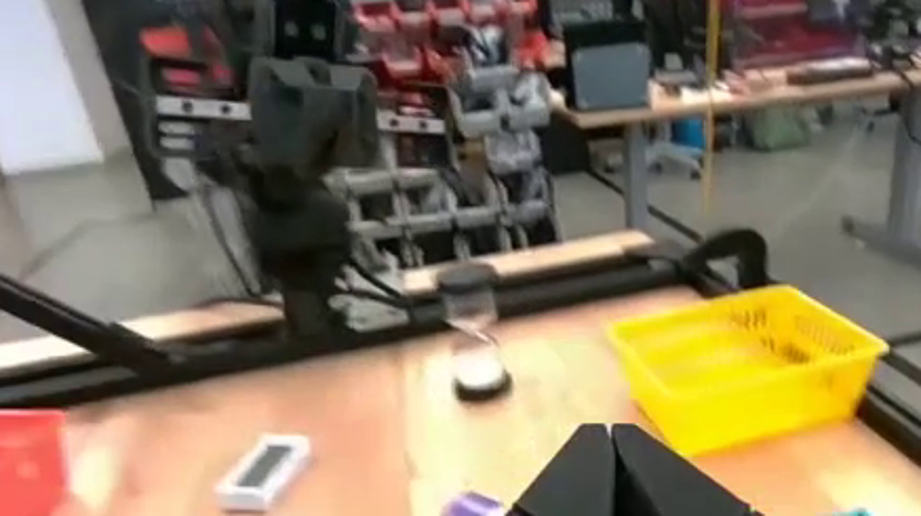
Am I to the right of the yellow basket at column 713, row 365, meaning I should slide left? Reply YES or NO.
NO
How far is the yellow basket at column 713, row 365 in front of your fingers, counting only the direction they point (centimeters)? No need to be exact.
38 centimeters more.
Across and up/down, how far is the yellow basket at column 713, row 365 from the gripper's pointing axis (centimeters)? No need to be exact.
The gripper should go 12 centimeters right and 15 centimeters down.
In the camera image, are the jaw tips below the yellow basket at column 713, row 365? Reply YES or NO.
YES.
